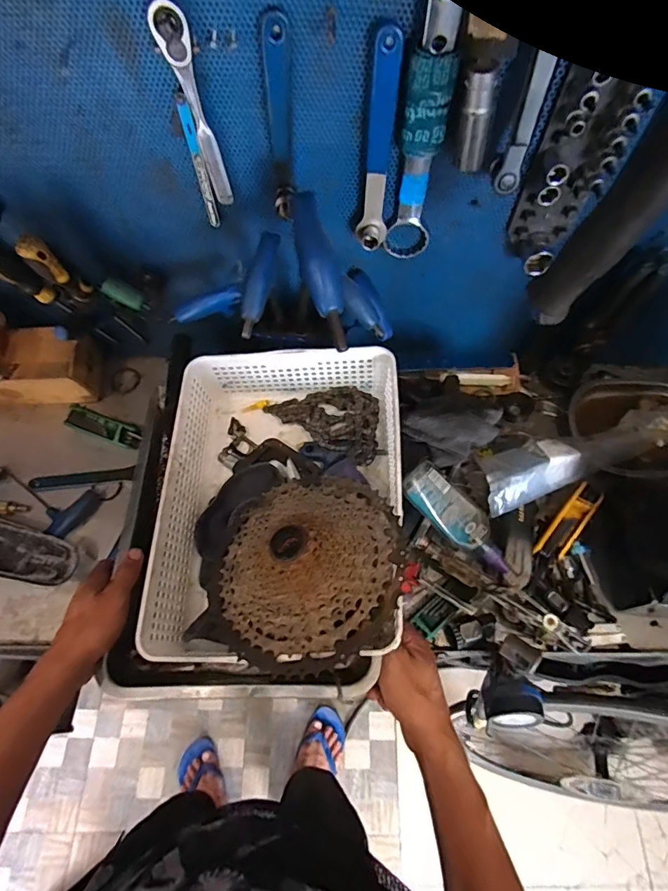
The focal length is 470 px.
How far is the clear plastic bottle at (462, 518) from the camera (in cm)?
59.6
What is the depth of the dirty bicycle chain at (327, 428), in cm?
58.8
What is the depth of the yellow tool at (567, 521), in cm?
62.9
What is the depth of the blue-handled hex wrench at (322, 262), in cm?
41.4
